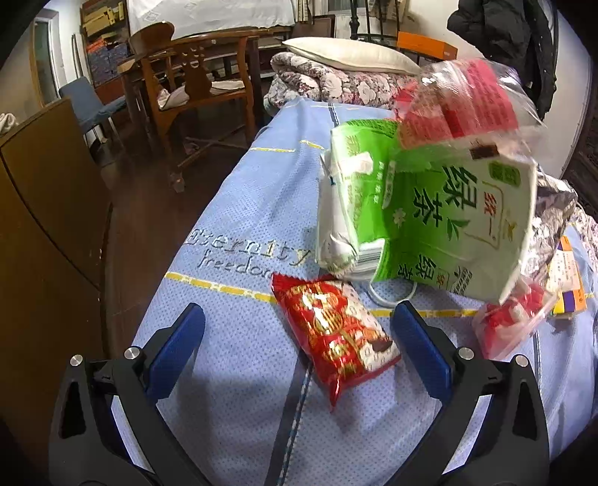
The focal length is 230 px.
Of the red snack packet located at (336, 336) and the wooden chair located at (194, 86), the more remote from the camera is the wooden chair.
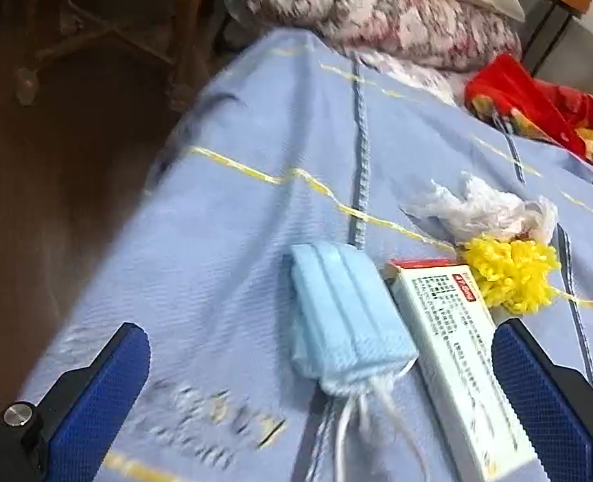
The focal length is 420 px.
Of the blue face mask located at (346, 316) and the pompom located at (513, 272), the more remote from the camera is the pompom.
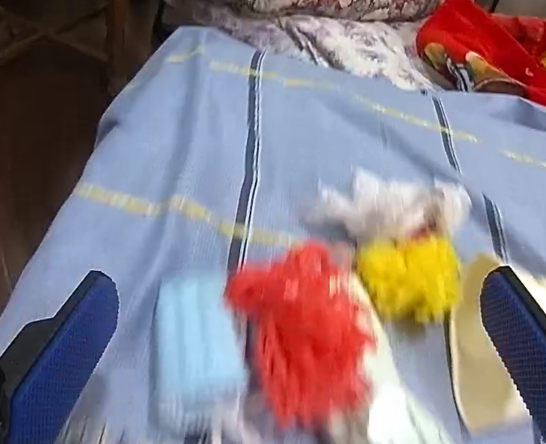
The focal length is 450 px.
Of the yellow tuft located at (409, 271) and the light blue face mask located at (194, 359), the more remote from the camera is the yellow tuft.
